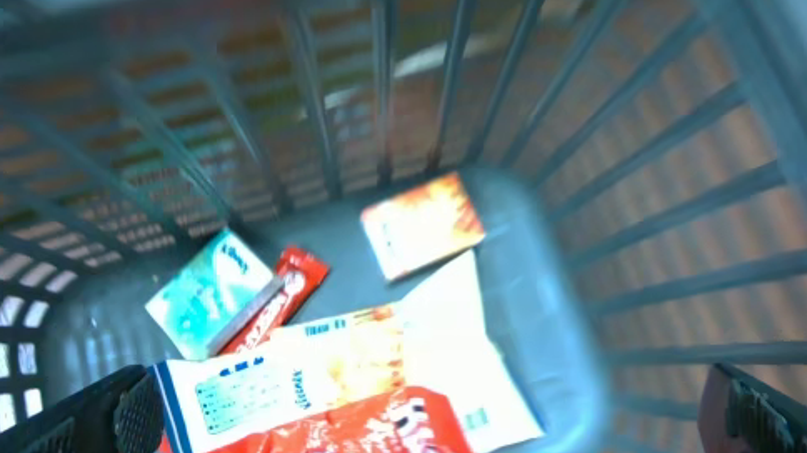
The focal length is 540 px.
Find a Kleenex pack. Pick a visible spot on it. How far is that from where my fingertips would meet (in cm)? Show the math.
Where the fingertips would meet: at (425, 394), depth ≈ 9.5 cm
Kleenex pack: at (224, 285), depth ≈ 35.2 cm
Ahead = object depth - fingertip depth = 35.2 - 9.5 = 25.7 cm
Right of the fingertips ≈ -13.4 cm
Down from the fingertips ≈ 2.0 cm
Total distance = √(ahead² + right² + down²) = √(25.7² + (-13.4)² + 2.0²) = 29.1 cm
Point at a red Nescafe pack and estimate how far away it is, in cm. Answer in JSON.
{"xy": [380, 450], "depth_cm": 31.1}
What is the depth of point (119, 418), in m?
0.084
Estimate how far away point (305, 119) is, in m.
0.278
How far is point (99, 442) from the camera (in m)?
0.079
